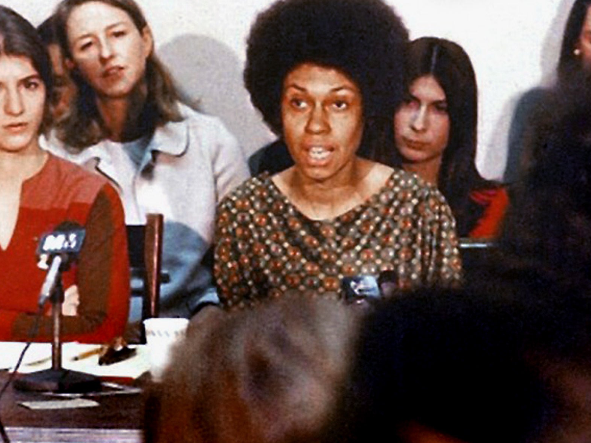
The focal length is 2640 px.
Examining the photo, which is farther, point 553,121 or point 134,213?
point 134,213

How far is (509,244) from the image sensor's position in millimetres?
4060

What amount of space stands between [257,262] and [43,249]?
533mm

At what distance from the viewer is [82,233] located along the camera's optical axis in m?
6.33

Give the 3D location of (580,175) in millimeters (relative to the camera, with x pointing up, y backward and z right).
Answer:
(68, -3854, 417)

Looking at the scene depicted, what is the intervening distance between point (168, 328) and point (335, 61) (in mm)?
1418

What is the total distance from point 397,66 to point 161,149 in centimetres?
61

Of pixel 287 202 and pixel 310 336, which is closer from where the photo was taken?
pixel 310 336

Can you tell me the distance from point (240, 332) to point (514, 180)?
4785 millimetres

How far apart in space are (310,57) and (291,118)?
15 cm

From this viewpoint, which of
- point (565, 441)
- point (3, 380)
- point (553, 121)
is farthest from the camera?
point (3, 380)

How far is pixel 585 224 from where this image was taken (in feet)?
12.5

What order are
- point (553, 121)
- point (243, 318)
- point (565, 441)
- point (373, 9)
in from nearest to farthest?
point (565, 441), point (243, 318), point (553, 121), point (373, 9)

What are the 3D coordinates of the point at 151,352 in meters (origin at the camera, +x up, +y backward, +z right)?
(-0.21, -4.24, -0.23)

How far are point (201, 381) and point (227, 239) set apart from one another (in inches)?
196

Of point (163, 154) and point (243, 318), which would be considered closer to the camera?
point (243, 318)

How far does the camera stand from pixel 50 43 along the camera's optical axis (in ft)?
20.9

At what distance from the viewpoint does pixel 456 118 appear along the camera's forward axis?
245 inches

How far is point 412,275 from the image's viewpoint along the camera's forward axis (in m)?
6.01

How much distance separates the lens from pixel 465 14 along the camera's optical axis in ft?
20.3

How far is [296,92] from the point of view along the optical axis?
621cm

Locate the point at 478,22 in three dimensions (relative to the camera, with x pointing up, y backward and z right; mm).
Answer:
(466, -6171, 428)

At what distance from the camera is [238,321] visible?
141 centimetres
